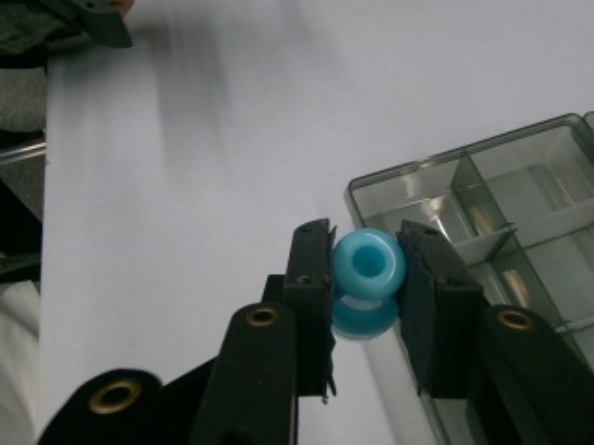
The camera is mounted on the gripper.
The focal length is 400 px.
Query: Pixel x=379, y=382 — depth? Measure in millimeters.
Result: 195 mm
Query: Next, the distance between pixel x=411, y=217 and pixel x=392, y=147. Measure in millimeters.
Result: 53 mm
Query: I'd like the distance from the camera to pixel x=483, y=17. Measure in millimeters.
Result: 298 mm
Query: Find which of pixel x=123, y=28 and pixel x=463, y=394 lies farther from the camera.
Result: pixel x=123, y=28
